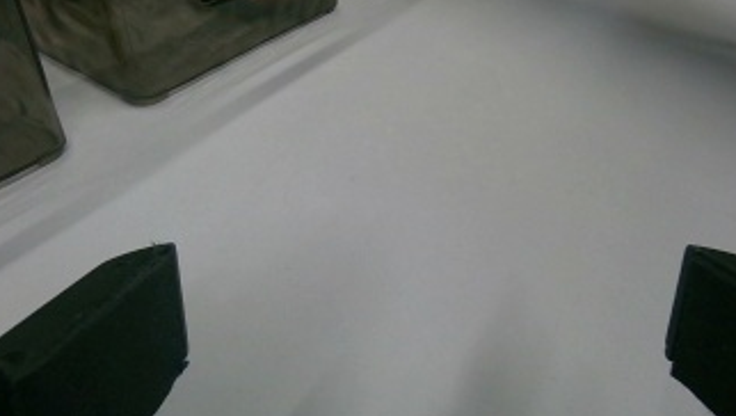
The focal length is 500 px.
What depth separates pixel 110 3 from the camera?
185 millimetres

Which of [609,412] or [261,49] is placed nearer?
[609,412]

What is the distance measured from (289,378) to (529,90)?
0.204 meters

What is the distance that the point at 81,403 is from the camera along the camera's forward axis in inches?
2.50

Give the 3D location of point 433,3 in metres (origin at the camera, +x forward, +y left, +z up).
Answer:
(0.333, -0.044, 0.136)

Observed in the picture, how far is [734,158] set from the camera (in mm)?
250

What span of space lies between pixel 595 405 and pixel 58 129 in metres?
0.203

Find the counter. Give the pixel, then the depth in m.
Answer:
(467,184), 0.206 m

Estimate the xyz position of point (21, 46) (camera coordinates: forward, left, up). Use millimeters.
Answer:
(158, 107, 50)

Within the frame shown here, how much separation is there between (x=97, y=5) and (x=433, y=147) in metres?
0.141

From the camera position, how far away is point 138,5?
0.189m

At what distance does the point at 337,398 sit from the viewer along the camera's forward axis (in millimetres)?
135

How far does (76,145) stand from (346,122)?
0.352 ft

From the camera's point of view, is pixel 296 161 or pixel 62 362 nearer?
pixel 62 362

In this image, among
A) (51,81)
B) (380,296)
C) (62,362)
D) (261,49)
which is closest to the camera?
(62,362)

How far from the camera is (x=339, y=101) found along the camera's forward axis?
0.775 ft

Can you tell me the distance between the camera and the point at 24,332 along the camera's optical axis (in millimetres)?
62

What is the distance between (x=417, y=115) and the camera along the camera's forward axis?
237 millimetres
